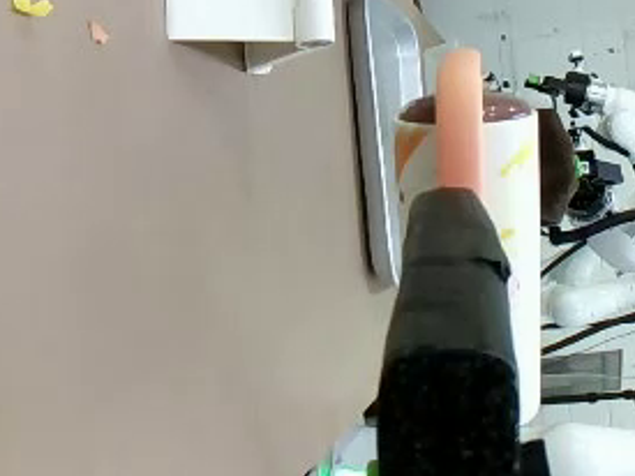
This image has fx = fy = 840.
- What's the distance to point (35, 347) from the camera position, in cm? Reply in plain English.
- The distance between the lens and point (35, 347) is 36.6 centimeters.
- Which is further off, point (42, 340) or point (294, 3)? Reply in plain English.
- For point (42, 340) versus point (294, 3), the deeper object is point (294, 3).
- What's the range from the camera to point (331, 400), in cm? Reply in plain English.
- Judging by eye, point (331, 400) is 78.0 centimeters from the camera.
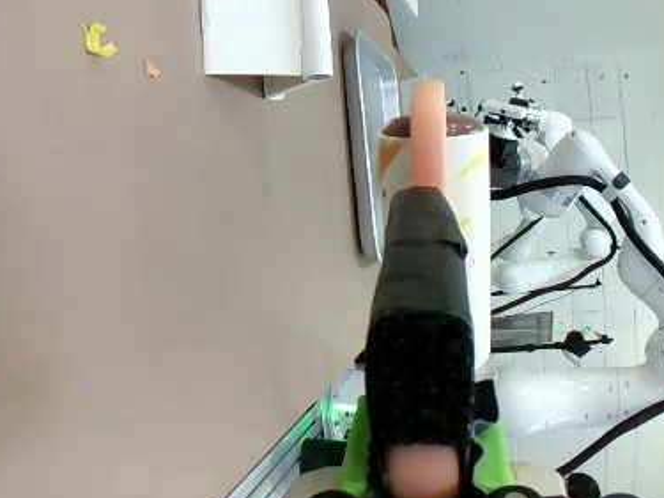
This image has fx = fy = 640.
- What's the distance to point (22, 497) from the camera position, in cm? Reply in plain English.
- The distance between the lens and point (22, 497) is 28.1 centimeters.
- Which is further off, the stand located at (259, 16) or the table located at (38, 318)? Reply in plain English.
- For the stand located at (259, 16) versus the table located at (38, 318), the deeper object is the stand.
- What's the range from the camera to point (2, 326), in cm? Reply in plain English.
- Judging by eye, point (2, 326) is 28.4 centimeters from the camera.
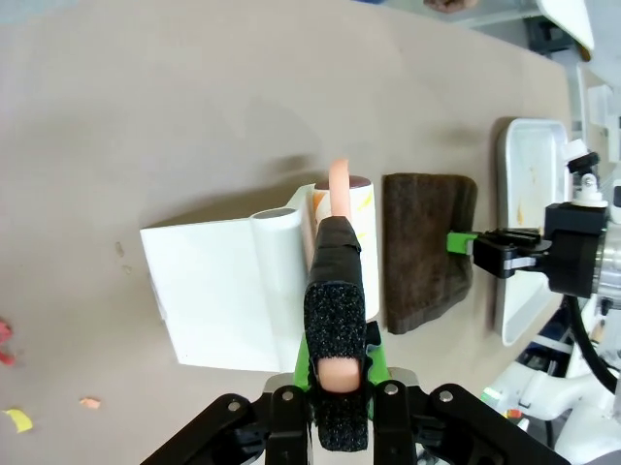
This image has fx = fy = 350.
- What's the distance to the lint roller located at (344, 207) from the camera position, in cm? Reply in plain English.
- The distance between the lens and the lint roller located at (344, 207) is 16.8 centimeters.
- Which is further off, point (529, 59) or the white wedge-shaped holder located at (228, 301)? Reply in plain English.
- For point (529, 59) versus the white wedge-shaped holder located at (228, 301), the deeper object is point (529, 59).
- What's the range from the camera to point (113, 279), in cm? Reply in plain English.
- Judging by eye, point (113, 279) is 20.2 centimeters from the camera.
